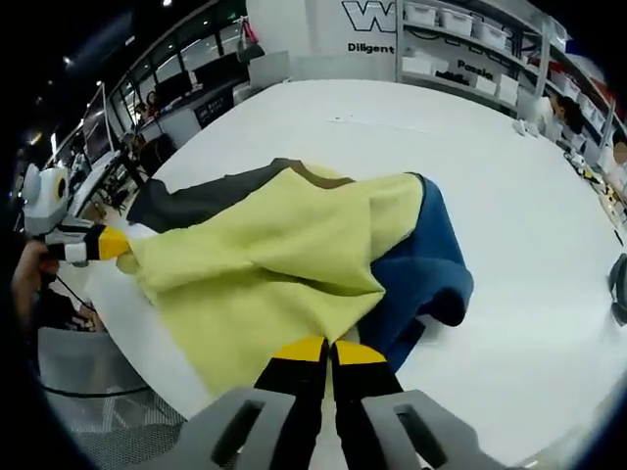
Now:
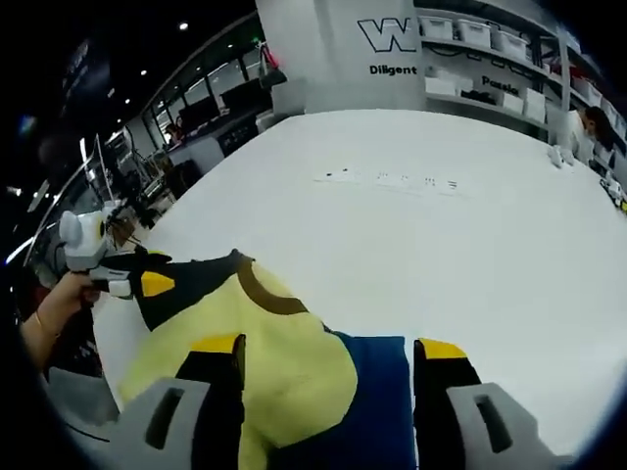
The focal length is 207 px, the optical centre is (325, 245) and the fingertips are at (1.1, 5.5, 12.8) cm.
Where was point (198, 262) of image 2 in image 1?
[233, 176]
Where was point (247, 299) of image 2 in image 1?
[306, 183]
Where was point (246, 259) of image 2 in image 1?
[293, 161]
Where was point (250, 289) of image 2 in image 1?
[307, 176]
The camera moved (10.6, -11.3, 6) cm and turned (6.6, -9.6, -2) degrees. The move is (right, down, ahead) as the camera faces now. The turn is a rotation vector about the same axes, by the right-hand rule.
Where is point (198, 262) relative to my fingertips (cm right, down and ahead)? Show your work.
In image 1: (233, 176)
Lens distortion: too large to triangulate
Depth by eye ≈ 28.5 cm
Right of the camera ≈ -20.4 cm
Down from the camera ≈ 2.8 cm
Offset = (right, down, depth) − fingertips = (-20.4, 2.8, 28.5) − (1.1, 5.5, 12.8) = (-21.5, -2.7, 15.7) cm
Between the fingers? no
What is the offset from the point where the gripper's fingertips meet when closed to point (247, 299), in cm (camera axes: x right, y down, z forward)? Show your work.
In image 1: (306, 183)
Lens distortion: small
Corrected for the turn = (306, 183) rotated by (-6.6, 9.6, 2) degrees = (343, 208)
Parallax in x = 343 − 247 = 96 px
Pixels from centre = 343 − 325 = 18 px
Depth = (focal length × move right − pixels from centre × move ahead) ÷ parallax = (207 × 10.6 − 18 × 6) ÷ 96 = (2194.2 − 108) ÷ 96 = 2086.2 ÷ 96 = 21.7 cm
Right of the camera ≈ -8.9 cm
Down from the camera ≈ 6.1 cm
Offset = (right, down, depth) − fingertips = (-8.9, 6.1, 21.7) − (1.1, 5.5, 12.8) = (-10.0, 0.6, 8.9) cm
Between the fingers? no
